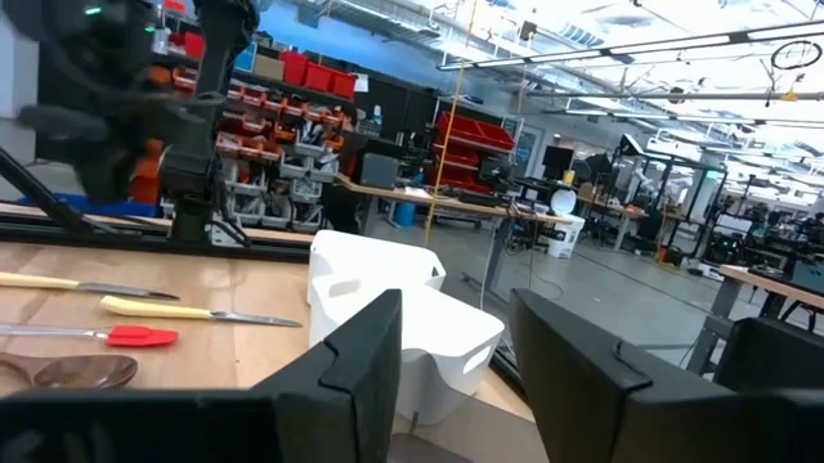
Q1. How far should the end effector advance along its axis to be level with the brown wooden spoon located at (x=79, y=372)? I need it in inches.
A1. Roughly 7in.

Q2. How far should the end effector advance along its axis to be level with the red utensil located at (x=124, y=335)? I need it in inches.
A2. Roughly 10in.

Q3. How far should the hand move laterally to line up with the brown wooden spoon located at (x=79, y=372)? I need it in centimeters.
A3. 28cm left.

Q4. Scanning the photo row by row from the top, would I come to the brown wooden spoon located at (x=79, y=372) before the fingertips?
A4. No.

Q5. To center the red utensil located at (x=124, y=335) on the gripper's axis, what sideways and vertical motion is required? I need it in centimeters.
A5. 30cm left, 18cm down.

